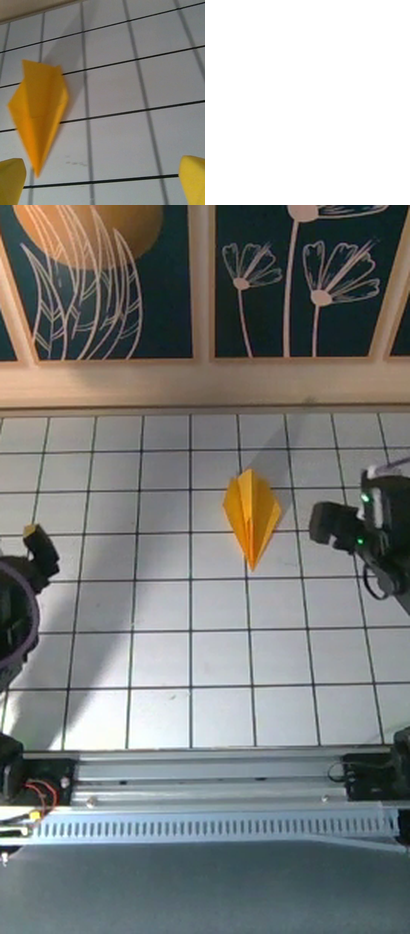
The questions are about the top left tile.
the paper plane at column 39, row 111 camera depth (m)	0.288
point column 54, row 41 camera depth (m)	0.376
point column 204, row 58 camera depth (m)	0.289
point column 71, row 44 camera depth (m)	0.363
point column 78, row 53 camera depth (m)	0.348
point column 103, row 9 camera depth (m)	0.383
